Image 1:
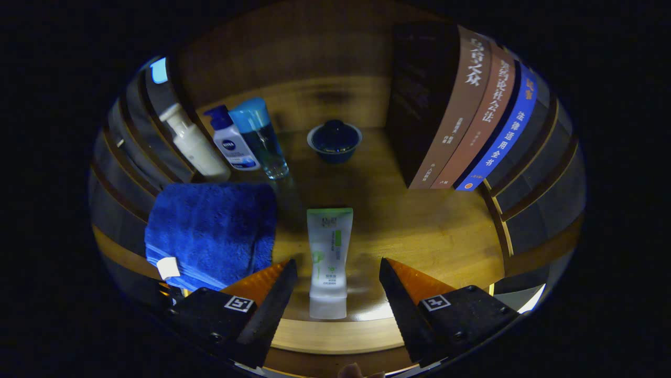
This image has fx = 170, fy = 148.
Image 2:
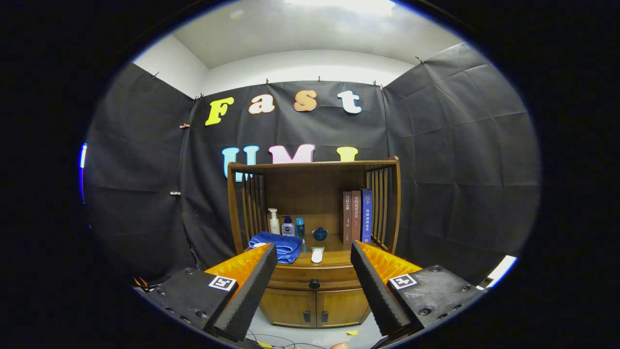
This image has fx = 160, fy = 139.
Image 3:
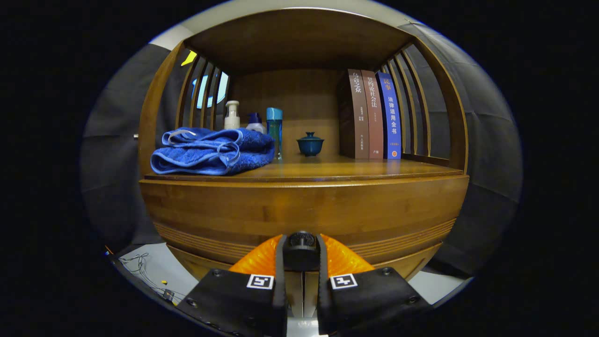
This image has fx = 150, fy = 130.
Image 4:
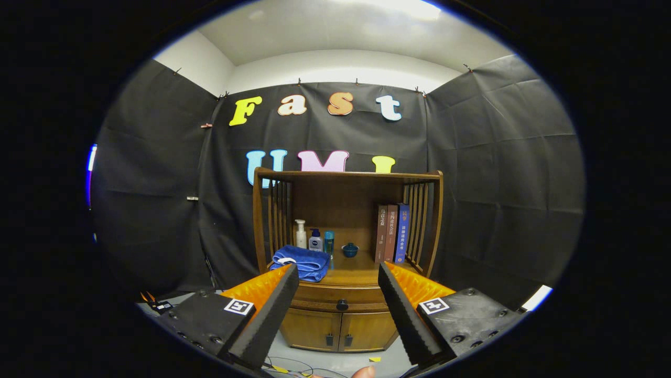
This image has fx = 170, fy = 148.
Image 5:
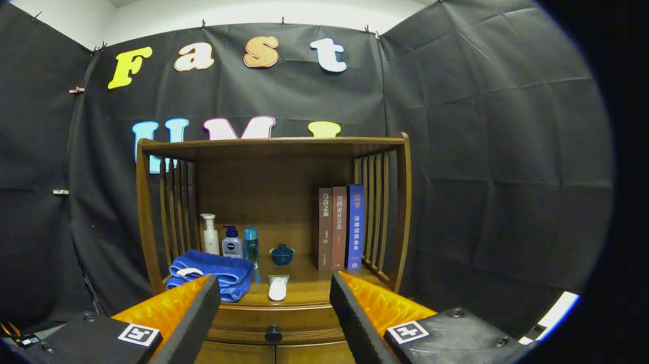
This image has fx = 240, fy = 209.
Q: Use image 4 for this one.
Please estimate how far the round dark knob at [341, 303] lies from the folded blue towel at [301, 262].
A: My estimate is 0.201 metres.
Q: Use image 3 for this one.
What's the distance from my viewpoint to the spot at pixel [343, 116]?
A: Around 0.397 metres.
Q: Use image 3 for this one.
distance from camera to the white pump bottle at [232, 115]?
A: About 0.341 metres.
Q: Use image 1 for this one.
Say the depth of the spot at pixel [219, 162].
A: Looks like 0.222 metres.
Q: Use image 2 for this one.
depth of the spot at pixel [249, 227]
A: I'd say 0.590 metres.
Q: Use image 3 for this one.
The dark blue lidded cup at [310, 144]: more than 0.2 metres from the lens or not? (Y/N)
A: Y.
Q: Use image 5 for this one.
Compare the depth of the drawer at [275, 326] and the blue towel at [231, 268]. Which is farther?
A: The blue towel is further.
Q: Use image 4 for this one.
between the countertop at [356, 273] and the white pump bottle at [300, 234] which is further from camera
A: It would be the white pump bottle.
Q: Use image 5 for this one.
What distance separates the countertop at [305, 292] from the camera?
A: Estimated at 0.494 metres.
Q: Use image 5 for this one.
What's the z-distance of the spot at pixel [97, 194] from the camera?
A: I'd say 0.809 metres.
